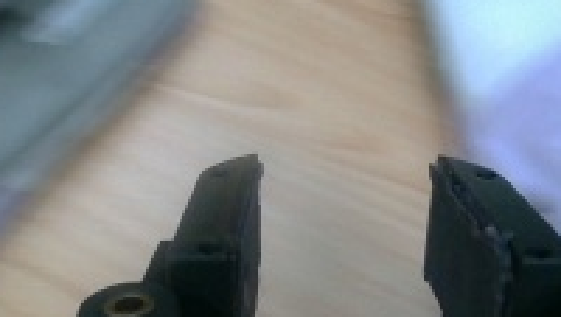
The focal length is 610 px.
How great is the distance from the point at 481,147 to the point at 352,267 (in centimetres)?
5.6

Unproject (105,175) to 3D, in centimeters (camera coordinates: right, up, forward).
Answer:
(-5.9, -0.6, 20.5)

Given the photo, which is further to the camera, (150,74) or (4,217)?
(150,74)

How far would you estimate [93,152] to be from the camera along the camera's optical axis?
209mm

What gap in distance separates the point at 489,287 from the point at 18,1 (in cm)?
18.7

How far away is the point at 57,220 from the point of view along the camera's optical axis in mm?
196

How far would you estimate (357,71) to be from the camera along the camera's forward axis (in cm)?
23.6

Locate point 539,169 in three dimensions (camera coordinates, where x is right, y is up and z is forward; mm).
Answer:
(78, -3, 181)

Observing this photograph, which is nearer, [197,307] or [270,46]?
[197,307]

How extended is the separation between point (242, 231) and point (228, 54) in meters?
0.163

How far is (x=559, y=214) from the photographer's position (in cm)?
16.1

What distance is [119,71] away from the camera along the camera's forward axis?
0.208 m

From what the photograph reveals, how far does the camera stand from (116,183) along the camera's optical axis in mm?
204

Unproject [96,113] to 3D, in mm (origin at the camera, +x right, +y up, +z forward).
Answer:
(-61, 15, 204)

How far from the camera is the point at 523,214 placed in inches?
3.34

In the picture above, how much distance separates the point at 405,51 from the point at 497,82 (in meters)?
0.053

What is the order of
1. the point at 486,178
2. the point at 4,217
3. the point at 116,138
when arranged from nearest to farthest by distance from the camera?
the point at 486,178
the point at 4,217
the point at 116,138

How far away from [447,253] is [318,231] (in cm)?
10.6

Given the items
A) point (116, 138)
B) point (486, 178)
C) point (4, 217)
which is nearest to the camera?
point (486, 178)

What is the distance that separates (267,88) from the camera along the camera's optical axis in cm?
22.9

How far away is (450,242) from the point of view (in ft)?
0.314

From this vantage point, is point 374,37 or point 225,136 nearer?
point 225,136
